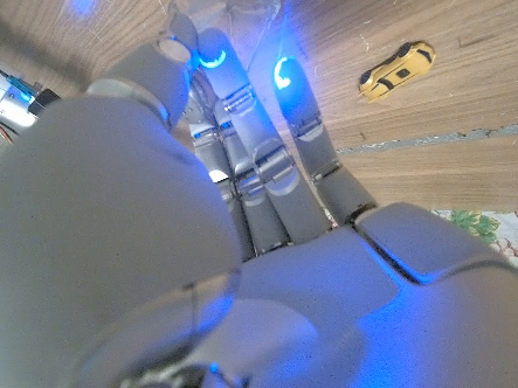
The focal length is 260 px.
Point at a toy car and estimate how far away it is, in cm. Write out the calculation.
Pixel: (395, 69)
Endpoints: (389, 58), (404, 83)
Apparent size = √((404 − 389)² + (83 − 58)²) = 29 px
Physical size ≈ 2.7 cm
Distance = focal length × physical size ÷ apparent size = 260 × 2.7 ÷ 29 = 24.2 cm
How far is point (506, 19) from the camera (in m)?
0.194
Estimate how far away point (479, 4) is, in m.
0.189
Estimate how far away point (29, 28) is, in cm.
34.1
